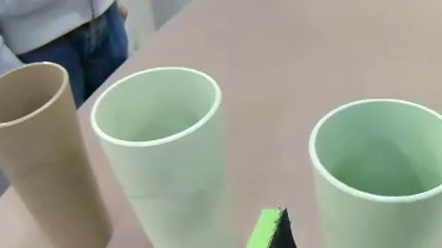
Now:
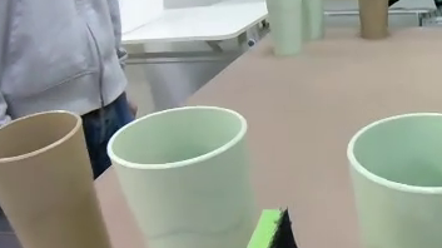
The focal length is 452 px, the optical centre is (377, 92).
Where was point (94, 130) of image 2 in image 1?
[85, 41]
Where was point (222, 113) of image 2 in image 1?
[198, 78]
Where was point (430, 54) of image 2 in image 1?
out of view
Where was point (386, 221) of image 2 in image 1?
[340, 215]
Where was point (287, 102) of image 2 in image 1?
[277, 21]
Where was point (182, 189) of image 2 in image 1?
[159, 164]
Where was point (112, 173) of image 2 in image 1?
[101, 94]
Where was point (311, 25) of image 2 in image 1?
out of view
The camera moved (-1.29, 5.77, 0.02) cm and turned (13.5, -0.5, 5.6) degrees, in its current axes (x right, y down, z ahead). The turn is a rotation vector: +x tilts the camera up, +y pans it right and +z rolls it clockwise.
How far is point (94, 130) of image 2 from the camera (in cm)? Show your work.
Same point in image 1: (85, 41)
Lens distortion: too large to triangulate
Estimated depth ≈ 77.2 cm
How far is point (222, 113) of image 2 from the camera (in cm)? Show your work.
Same point in image 1: (198, 78)
Lens distortion: too large to triangulate
Estimated depth ≈ 29.0 cm
